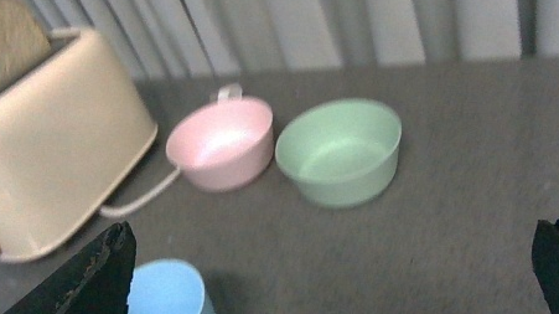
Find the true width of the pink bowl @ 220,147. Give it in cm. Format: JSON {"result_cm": 11.7}
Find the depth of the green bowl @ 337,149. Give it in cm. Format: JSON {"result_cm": 51.0}
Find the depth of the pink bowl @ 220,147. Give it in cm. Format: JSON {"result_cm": 56.7}
